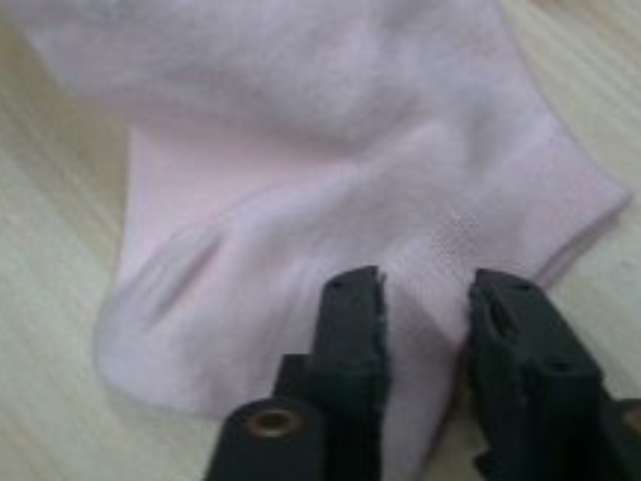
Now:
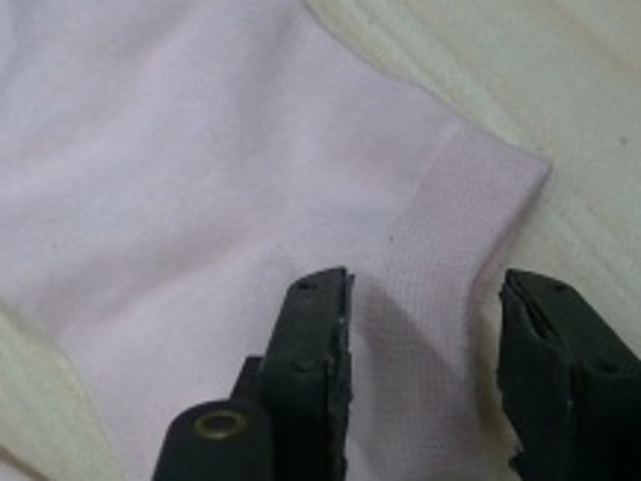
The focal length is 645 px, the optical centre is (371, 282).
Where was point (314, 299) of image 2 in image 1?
on the gripper
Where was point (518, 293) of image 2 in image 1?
on the gripper
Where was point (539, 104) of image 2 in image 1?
out of view
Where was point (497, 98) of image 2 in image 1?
out of view
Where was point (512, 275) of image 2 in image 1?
on the gripper
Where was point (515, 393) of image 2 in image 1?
on the gripper
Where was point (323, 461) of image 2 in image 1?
on the gripper
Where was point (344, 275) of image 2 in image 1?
on the gripper
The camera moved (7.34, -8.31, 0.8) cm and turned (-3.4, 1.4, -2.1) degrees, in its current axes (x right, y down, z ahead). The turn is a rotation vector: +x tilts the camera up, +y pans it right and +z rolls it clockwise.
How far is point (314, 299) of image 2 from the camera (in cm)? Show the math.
Same point in image 1: it moves with the camera, so can't triangulate
Estimated depth ≈ 8.7 cm
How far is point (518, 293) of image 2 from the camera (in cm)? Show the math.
Same point in image 1: it moves with the camera, so can't triangulate
Estimated depth ≈ 9.2 cm
